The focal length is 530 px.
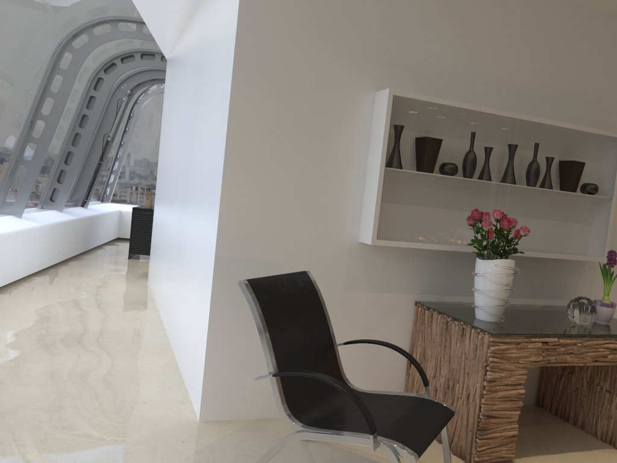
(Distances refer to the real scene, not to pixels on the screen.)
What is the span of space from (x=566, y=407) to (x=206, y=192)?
2860 mm

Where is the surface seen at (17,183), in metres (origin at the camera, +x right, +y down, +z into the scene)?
(-3.53, -0.58, 6.48)

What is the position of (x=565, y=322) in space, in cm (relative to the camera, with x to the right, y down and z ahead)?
(160, 57, 333)

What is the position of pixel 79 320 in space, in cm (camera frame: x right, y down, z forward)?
(-211, 82, 491)

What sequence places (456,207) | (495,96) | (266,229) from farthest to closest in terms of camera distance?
(495,96), (456,207), (266,229)

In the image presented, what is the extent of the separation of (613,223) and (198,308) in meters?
3.15

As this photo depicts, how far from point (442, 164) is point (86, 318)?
359 centimetres

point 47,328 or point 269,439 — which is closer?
point 269,439

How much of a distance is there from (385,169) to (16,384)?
2.65 meters

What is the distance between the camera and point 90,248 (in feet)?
29.6

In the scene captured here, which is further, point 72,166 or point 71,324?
point 72,166

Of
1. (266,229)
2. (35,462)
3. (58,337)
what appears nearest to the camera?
(35,462)

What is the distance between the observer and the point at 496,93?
358 cm

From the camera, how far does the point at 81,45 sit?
6.85 metres

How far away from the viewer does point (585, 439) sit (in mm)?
3432

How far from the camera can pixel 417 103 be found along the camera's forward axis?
3.19 metres

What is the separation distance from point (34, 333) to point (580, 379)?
4.17m

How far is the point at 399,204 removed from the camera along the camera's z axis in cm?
322

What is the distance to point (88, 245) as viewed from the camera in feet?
29.2

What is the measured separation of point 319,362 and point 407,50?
197cm

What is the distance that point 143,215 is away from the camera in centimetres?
873

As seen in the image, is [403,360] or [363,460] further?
[403,360]

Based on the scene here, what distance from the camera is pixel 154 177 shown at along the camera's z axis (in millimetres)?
11455
